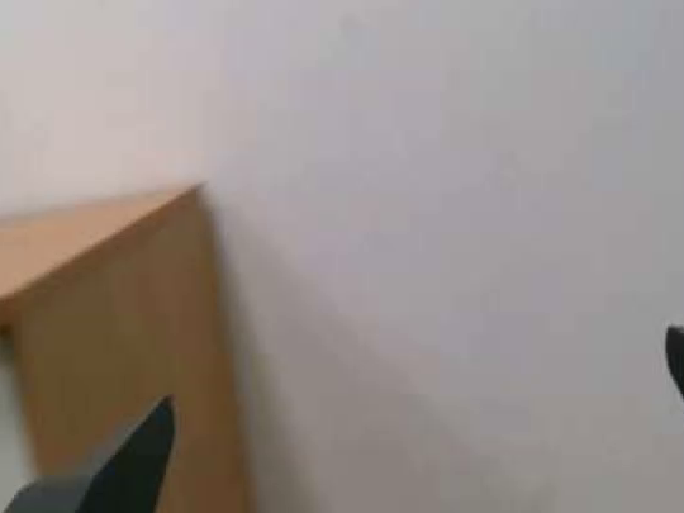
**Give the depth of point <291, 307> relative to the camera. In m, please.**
0.686 m

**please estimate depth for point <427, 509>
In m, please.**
0.710 m

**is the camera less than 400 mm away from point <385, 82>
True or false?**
false

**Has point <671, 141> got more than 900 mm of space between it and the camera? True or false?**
false

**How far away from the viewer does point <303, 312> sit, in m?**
0.686 m

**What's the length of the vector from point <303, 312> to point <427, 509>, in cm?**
22.8 cm

